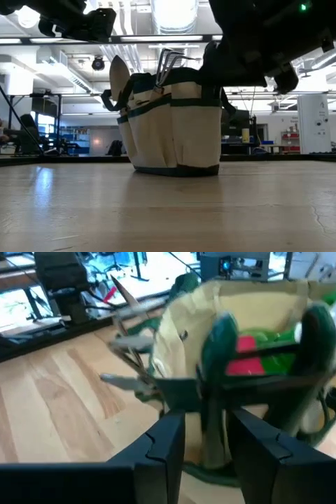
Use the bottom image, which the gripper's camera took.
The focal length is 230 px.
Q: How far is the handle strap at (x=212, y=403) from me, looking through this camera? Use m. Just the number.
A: 0.083
